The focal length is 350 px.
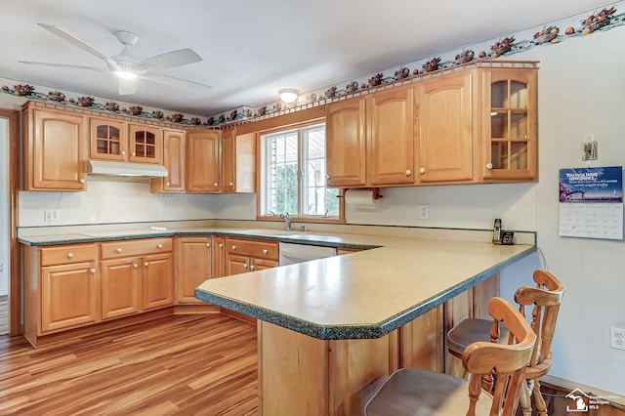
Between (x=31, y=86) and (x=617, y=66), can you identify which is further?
(x=31, y=86)

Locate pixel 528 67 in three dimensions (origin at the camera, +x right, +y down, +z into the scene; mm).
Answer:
(1458, -945, 2383)

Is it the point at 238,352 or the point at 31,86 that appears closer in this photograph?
the point at 238,352

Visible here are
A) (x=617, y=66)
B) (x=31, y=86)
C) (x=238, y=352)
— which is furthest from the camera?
(x=31, y=86)

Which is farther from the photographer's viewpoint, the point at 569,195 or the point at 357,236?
the point at 357,236

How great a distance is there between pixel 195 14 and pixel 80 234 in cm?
247

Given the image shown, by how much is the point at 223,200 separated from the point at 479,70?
352cm

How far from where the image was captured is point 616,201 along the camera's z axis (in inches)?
82.4

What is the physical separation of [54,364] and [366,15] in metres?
3.33

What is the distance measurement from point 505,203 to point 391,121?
1.03 metres

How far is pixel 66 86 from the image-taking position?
3.55m

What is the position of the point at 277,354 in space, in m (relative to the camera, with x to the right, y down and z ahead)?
(-0.12, 0.53, 1.26)

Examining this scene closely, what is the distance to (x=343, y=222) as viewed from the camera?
11.5ft

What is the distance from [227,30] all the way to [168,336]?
103 inches

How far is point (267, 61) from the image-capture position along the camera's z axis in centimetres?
298

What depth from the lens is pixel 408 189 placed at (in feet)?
9.94

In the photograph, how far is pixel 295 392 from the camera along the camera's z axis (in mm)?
1201

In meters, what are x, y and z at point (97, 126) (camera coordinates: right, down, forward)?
(-2.16, -0.82, 3.54)

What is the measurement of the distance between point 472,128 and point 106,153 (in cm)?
341

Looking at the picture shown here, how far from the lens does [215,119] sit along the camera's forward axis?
4820 mm

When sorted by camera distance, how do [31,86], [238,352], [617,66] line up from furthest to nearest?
[31,86]
[238,352]
[617,66]

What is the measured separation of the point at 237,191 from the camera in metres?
4.23

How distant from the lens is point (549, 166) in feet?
7.71
